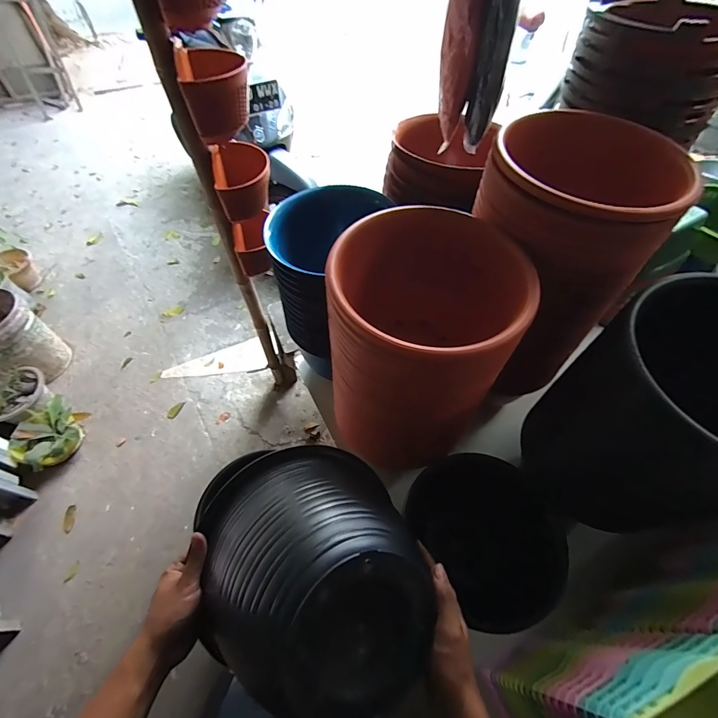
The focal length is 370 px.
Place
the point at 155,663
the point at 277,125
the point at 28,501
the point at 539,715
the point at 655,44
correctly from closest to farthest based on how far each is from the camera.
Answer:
the point at 155,663 < the point at 539,715 < the point at 655,44 < the point at 28,501 < the point at 277,125

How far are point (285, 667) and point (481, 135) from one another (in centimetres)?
74.4

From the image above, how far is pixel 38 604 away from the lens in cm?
113.5

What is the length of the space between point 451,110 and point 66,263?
7.747ft

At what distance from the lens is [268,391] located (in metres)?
1.595

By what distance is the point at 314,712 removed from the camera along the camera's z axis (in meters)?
0.329

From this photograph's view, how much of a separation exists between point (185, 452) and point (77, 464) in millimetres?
398

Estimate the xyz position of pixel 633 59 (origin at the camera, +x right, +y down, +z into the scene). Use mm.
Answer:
(487, -530, 648)

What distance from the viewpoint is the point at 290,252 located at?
796 millimetres

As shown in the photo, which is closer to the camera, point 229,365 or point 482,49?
point 482,49

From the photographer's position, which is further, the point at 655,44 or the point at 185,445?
the point at 185,445

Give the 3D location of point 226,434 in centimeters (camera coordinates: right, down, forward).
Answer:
(-53.9, 30.6, 149.1)

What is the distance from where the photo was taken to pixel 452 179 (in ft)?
2.728

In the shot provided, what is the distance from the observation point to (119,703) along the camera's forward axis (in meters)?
0.354

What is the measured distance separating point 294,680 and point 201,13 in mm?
930

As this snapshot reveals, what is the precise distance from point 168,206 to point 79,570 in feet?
6.697

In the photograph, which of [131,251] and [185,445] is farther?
[131,251]

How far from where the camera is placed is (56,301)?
1927mm

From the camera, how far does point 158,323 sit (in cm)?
182.9

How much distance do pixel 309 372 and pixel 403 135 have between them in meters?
0.662

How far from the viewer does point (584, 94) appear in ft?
2.307

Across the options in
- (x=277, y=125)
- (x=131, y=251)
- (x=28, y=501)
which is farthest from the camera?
(x=131, y=251)

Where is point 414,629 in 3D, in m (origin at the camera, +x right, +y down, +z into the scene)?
(0.056, 0.275, 0.371)
